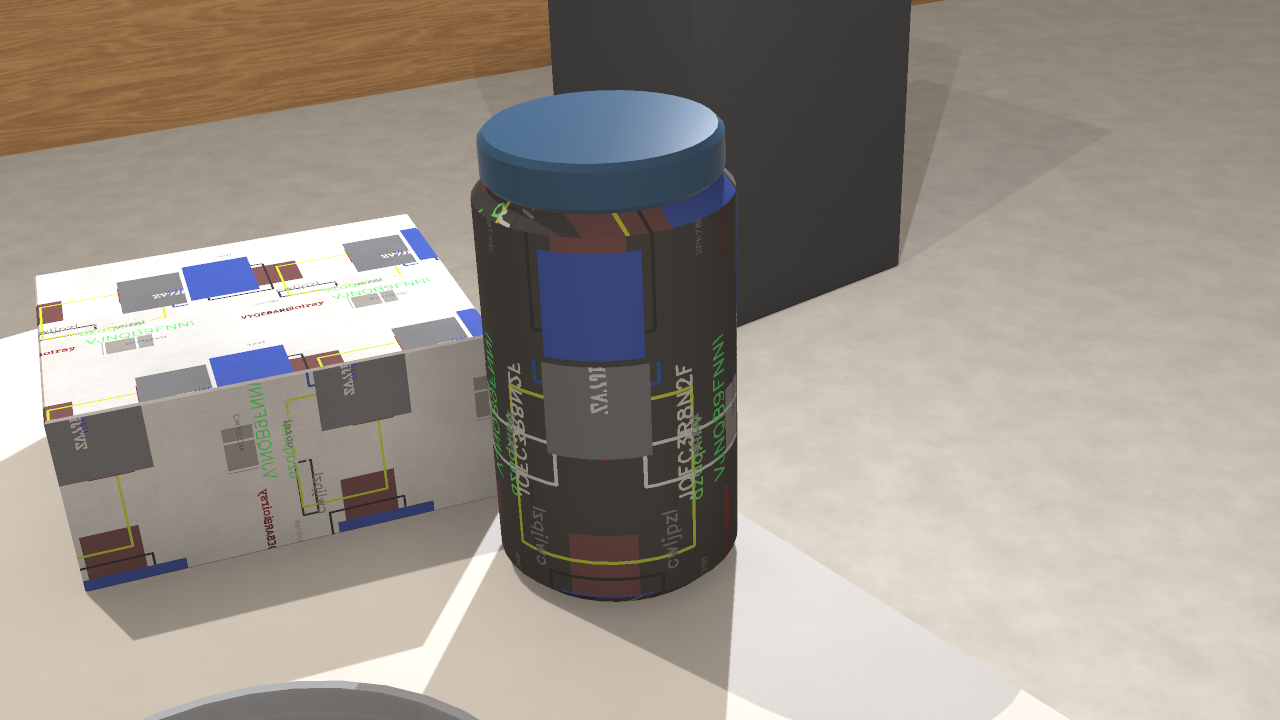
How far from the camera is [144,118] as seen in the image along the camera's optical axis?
10.151 ft

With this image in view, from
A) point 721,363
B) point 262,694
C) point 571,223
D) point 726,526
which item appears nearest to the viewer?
point 262,694

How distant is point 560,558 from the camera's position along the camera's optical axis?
0.466 m

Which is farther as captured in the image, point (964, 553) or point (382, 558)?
point (964, 553)

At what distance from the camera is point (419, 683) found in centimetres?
44.2

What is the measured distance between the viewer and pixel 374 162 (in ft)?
9.465

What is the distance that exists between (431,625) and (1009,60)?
3.143 meters

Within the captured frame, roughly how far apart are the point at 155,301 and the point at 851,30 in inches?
66.46

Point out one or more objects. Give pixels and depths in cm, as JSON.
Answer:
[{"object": "jar", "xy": [610, 339], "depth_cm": 42.6}]

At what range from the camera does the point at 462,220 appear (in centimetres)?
258.9

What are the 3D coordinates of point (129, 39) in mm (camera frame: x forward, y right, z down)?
(3018, -1049, -659)

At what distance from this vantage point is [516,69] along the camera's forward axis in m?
3.431

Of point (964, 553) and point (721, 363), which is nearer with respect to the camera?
point (721, 363)

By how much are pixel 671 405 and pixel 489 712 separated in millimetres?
105

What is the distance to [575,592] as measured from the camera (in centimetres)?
46.9

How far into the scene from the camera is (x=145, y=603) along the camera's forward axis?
48.3 cm

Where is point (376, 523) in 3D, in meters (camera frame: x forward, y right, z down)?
(0.520, -0.093, 0.058)

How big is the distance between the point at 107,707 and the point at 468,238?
6.900 ft
